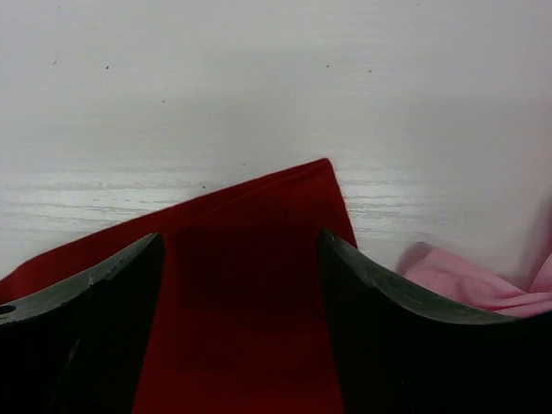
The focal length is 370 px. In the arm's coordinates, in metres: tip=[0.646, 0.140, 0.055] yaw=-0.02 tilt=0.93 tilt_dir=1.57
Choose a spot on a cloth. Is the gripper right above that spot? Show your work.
Cloth: at (239, 343)
Where the gripper would land: (241, 237)
Gap right in the image ≈ -0.001 m
Gap up in the image ≈ -0.045 m
Image right, in the arm's axes = (cos(yaw), sin(yaw)) = (cos(-0.02), sin(-0.02)) = (1.000, -0.020)
Image up, in the arm's axes = (-sin(yaw), cos(yaw)) = (0.020, 1.000)
Move = gap right * image right + gap up * image up = -0.001 * (1.000, -0.020) + (-0.045) * (0.020, 1.000) = (-0.002, -0.045) m
Target = tip + move = (0.646, 0.140) + (-0.002, -0.045) = (0.644, 0.095) m
Distance to move = sqrt((-0.002)^2 + (-0.045)^2) = 0.045 m
Lined up (within 0.02 m)? 0.045 >= 0.02, so no
